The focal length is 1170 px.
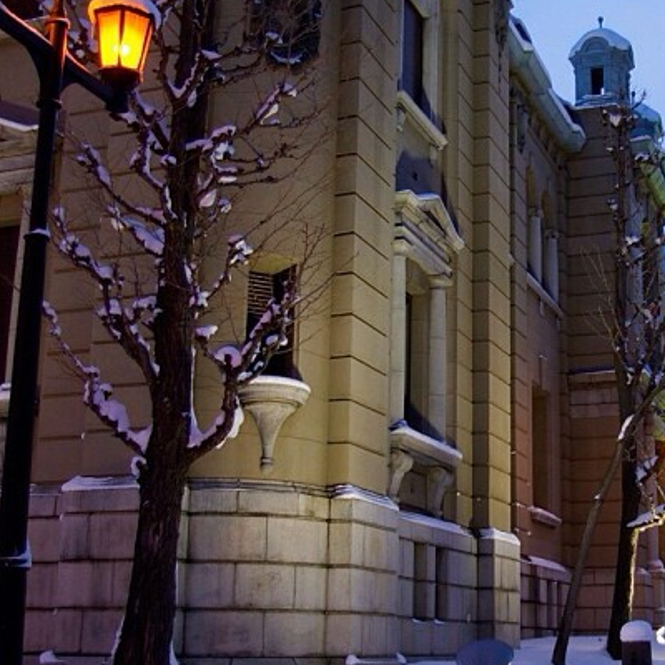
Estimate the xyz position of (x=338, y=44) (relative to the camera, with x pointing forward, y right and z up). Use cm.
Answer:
(1845, 9, 454)

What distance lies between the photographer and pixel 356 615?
1616cm

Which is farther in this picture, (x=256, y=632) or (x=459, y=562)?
(x=459, y=562)

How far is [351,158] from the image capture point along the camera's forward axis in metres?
17.8

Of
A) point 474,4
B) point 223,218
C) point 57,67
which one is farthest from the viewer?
point 474,4

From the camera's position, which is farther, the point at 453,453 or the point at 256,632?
the point at 453,453

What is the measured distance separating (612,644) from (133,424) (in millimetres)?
11134

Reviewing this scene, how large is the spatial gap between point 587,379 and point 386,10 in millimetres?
15367

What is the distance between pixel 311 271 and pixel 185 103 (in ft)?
14.3

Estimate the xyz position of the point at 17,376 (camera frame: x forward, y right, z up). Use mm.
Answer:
(7324, -1960, -275)

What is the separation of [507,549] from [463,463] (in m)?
2.09

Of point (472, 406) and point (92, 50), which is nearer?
point (92, 50)

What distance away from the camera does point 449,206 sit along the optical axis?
22.1 m

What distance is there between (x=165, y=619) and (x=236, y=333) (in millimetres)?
4886

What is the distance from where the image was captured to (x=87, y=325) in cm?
1721

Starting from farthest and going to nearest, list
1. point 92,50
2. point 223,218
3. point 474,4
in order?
point 474,4 > point 223,218 > point 92,50

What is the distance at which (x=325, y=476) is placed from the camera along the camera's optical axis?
1679 cm

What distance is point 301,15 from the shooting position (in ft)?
56.8

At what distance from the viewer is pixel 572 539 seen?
3079 cm

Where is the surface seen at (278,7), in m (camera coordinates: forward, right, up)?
(17.42, -0.80, 4.82)

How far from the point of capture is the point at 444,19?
23.4 m

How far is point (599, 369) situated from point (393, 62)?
15023 millimetres

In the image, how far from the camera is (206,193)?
44.0ft
